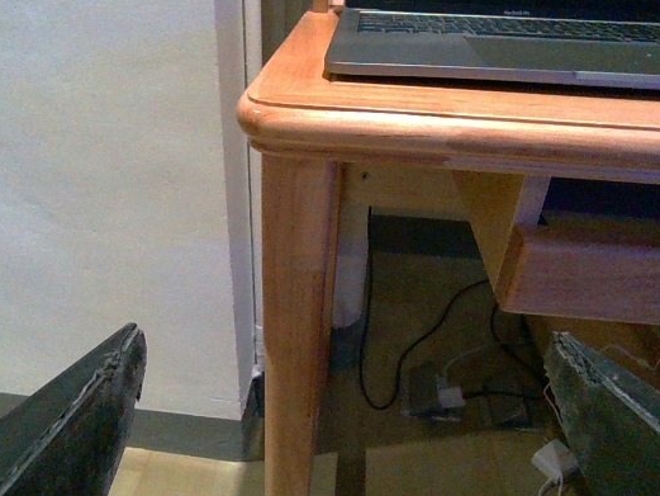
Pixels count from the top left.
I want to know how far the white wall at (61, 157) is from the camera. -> approx. 60.7 cm
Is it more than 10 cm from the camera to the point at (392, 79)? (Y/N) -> Y
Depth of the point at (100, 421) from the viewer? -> approx. 8.0 cm
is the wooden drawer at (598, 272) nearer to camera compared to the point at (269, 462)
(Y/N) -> Y
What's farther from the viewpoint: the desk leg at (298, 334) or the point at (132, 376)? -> the desk leg at (298, 334)
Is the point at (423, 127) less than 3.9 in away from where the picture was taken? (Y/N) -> N
